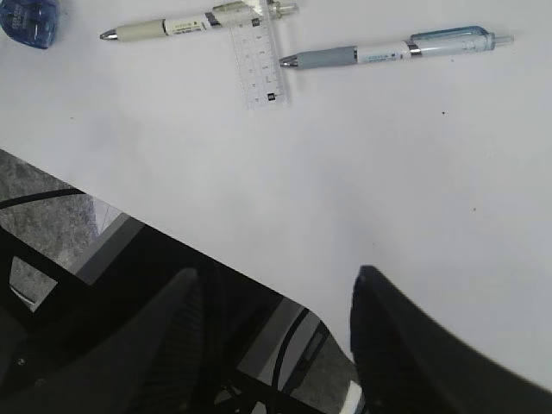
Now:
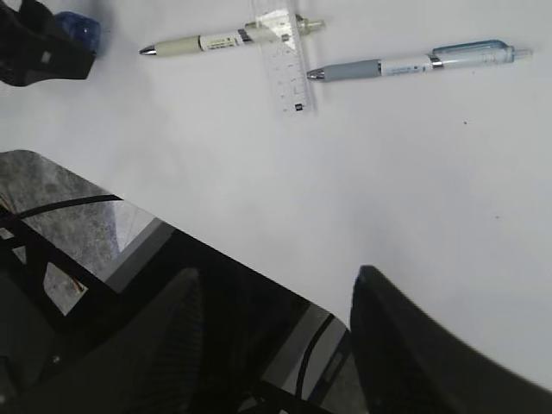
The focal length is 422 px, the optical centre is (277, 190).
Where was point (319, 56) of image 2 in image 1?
[292, 42]
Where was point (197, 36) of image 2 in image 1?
[162, 20]
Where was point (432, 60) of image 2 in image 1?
[410, 47]
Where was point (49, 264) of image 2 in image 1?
[15, 258]
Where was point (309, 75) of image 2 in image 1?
[282, 62]
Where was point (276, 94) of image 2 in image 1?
[247, 82]
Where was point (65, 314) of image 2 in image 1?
[33, 311]
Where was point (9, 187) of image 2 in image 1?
out of view
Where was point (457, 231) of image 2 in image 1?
[435, 225]
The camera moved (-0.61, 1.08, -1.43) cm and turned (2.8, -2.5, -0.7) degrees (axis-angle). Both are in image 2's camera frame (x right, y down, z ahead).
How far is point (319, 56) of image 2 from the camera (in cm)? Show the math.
Match in image 1: (292, 42)
Lens distortion: small
Corrected for the turn = (292, 42) rotated by (-2.8, 2.5, 0.7) degrees = (312, 65)
Shift in y = 65 - 56 = 9 px, too small to triangulate
Estimated depth ≈ 31.5 cm
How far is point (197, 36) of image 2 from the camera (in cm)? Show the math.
Match in image 1: (162, 20)
Lens distortion: small
Corrected for the turn = (162, 20) rotated by (-2.8, 2.5, 0.7) degrees = (185, 44)
Shift in x = 185 - 197 = -12 px
Pixels from centre = 185 - 277 = -92 px
Depth = (focal length · move right - pixels from centre · move ahead) / shift = (422 · (-0.61) - (-92) · (-1.43)) / (-12) = (-257.42 - 131.56) / (-12) = -388.98 / (-12) = 32.4 cm
